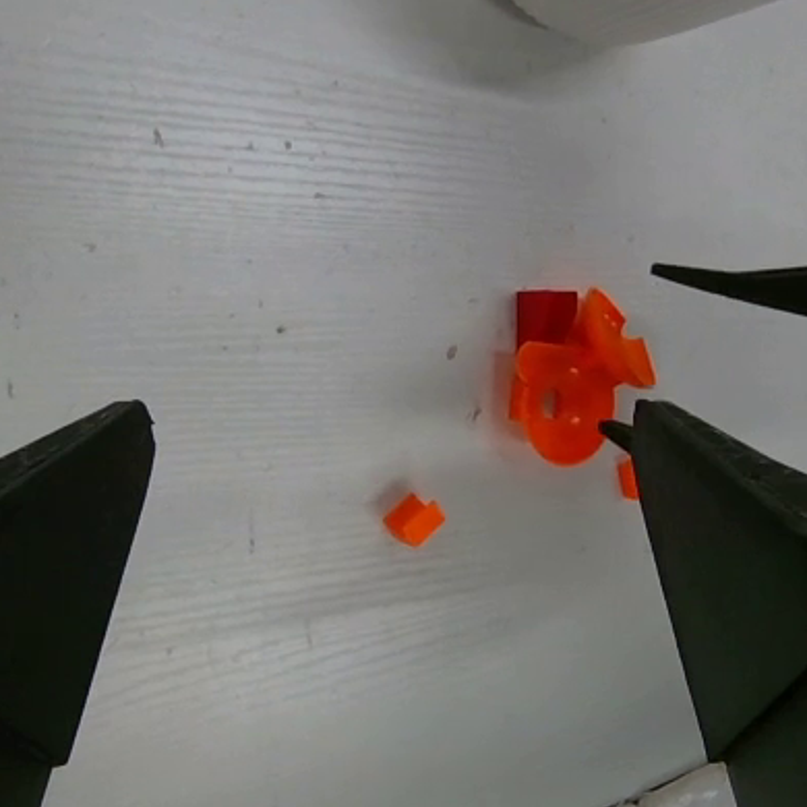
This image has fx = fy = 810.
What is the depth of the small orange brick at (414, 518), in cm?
28.0
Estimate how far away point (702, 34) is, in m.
0.385
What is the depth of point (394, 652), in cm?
30.2
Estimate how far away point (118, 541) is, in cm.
13.6
